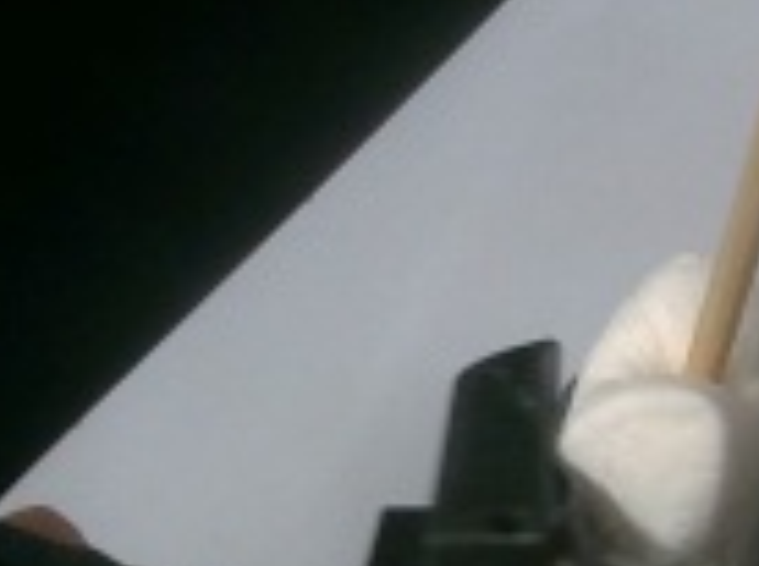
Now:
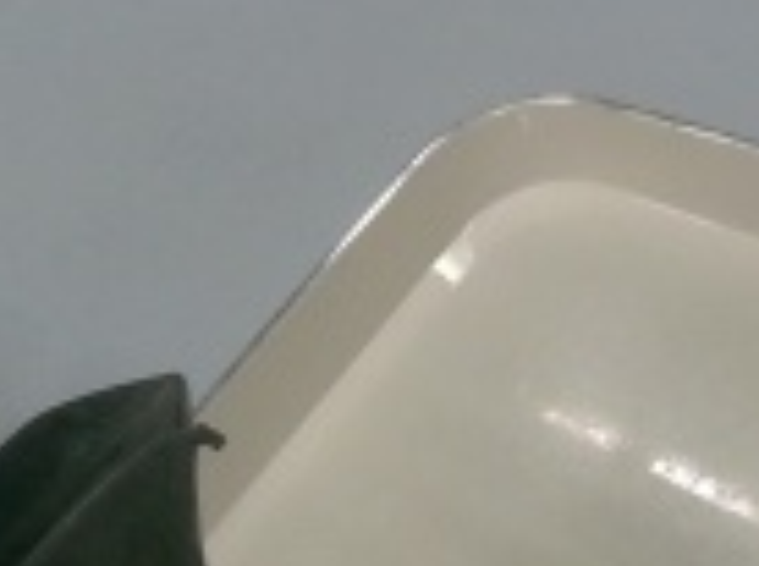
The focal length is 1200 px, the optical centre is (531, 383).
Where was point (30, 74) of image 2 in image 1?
[690, 142]
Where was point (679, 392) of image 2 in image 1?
out of view
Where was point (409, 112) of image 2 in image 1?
out of view
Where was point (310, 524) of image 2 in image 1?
out of view
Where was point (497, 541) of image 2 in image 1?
out of view
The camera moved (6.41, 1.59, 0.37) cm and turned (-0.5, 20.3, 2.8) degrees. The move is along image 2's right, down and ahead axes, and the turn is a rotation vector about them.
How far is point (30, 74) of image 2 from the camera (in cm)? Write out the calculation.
Same point in image 1: (690, 142)
Lens distortion: small
Without the rotation = (690, 142) rotated by (0.5, -20.3, -2.8) degrees = (247, 129)
Shift in x = 247 - 30 = 217 px
Pixels from centre = 247 - 531 = -284 px
Depth = (focal length · move right - pixels from centre · move ahead) / shift = (1200 · 6.41 - (-284) · 0.37) / 217 = (7692 - (-105.08)) / 217 = 7797.08 / 217 = 35.9 cm
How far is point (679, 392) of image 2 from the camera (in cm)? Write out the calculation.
Same point in image 1: out of view, so can't triangulate
Depth ≈ 21.6 cm
